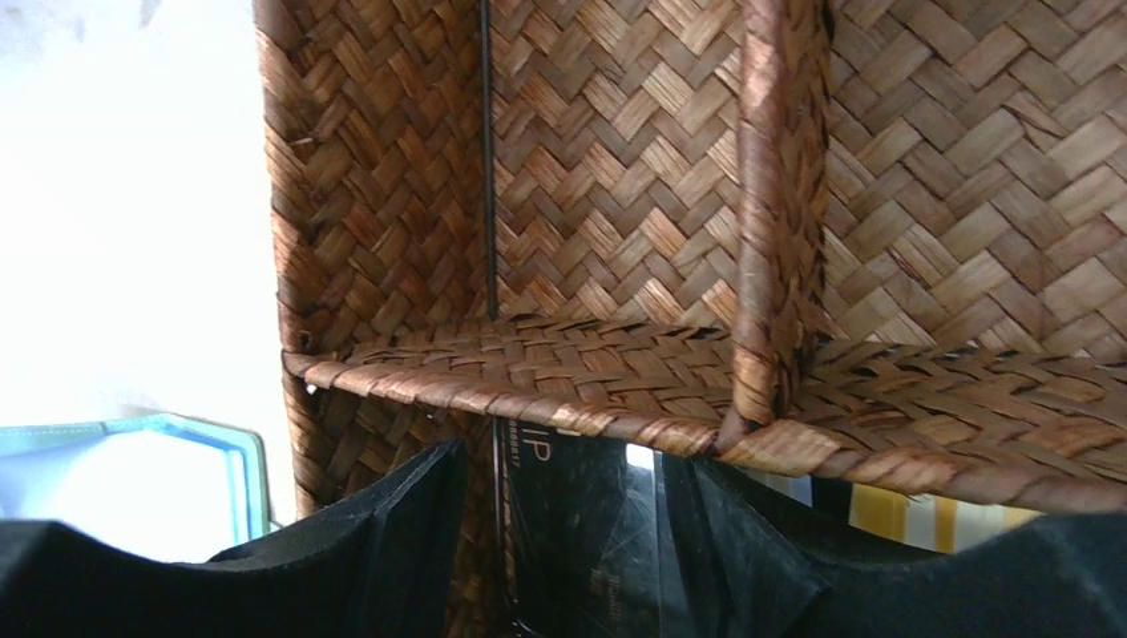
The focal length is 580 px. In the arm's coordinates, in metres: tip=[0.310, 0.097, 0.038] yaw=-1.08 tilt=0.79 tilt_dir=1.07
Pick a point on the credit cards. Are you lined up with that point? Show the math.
Credit cards: at (572, 512)
Where the gripper would land if lowered vertically: (609, 440)
Offset right in the image ≈ -0.014 m
Offset up in the image ≈ -0.026 m
Image right, in the arm's axes = (cos(yaw), sin(yaw)) = (cos(-1.08), sin(-1.08)) = (0.471, -0.882)
Image up, in the arm's axes = (-sin(yaw), cos(yaw)) = (0.882, 0.471)
Move = offset right × image right + offset up × image up = -0.014 × (0.471, -0.882) + (-0.026) × (0.882, 0.471) = (-0.030, 0.000) m
Goal = tip + move = (0.310, 0.097) + (-0.030, 0.000) = (0.280, 0.097) m
Length of the move = √((-0.030)² + 0.000²) = 0.030 m
Lined up (within 0.02 m)? 0.030 ≥ 0.02, so no
